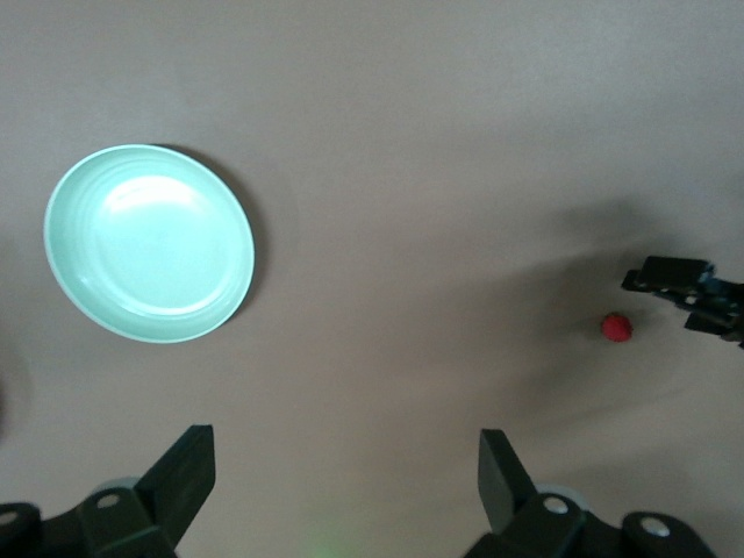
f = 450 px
1. Would moving the gripper 600 mm in its pointing direction leave it still before the mint-green plate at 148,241? Write 1 for yes and 0 for no.
0
2. Check: the mint-green plate lies to the left of the end effector? Write 1 for yes and 0 for no.
1
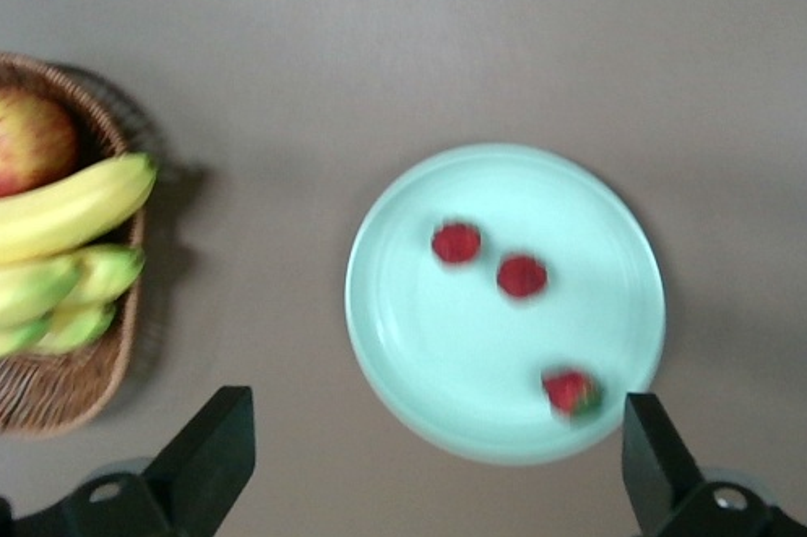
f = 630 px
3. Would moving the gripper 200 mm in its pointing direction leave it still before the pale mint-green plate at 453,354? Write 1 for yes and 0 for no.
1
4. Check: the strawberry at 573,390 lies to the left of the end effector? Write 1 for yes and 0 for no.
0
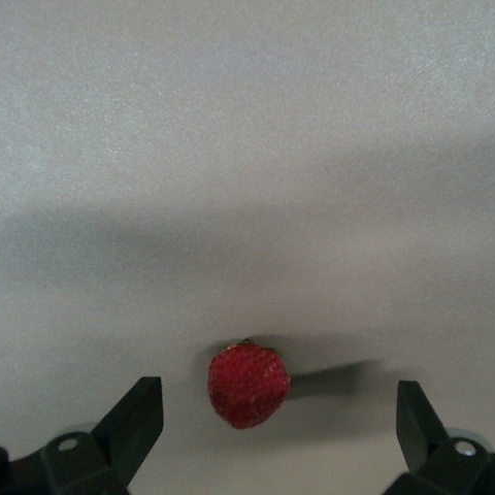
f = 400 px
5. Check: the strawberry lies to the left of the end effector? Write 1 for yes and 0 for no.
1
